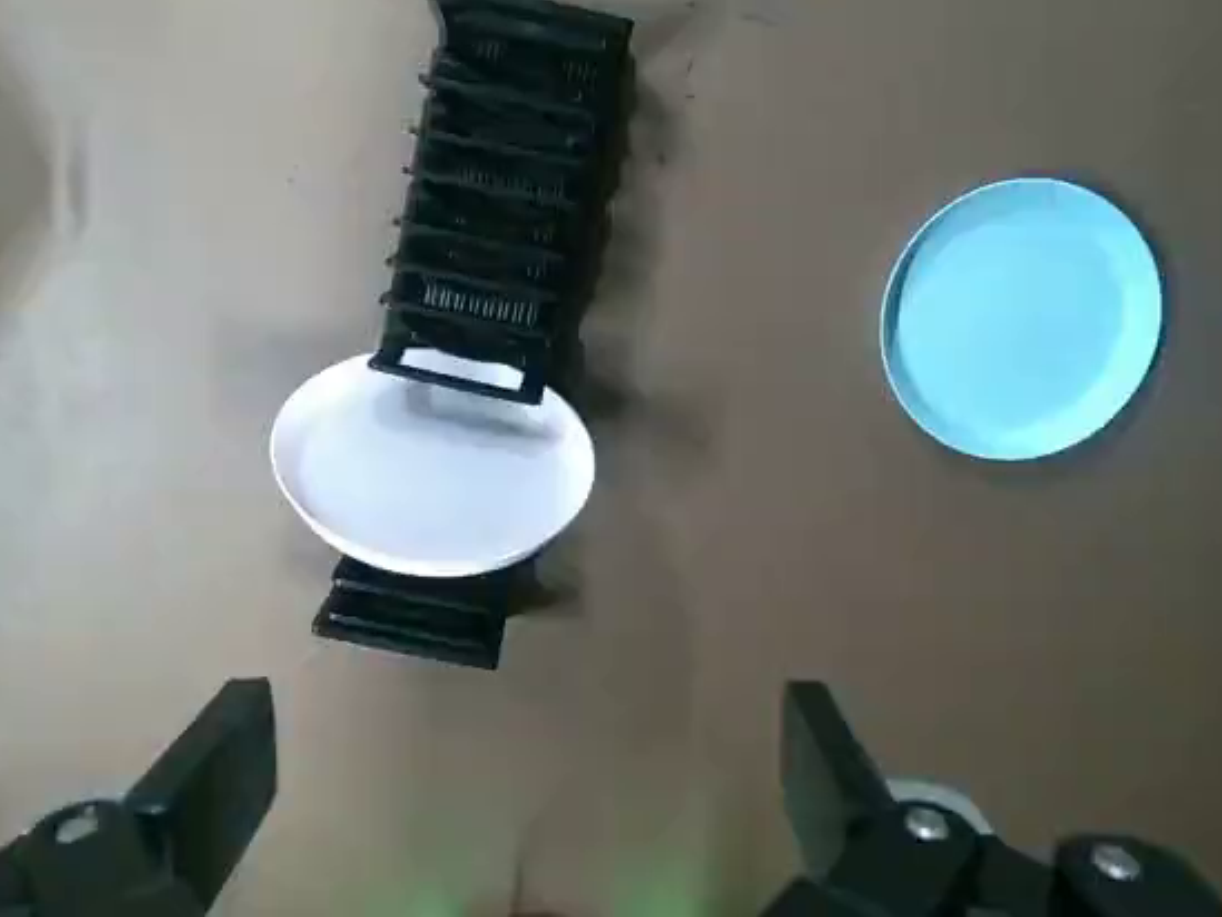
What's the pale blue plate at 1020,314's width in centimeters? 18.4
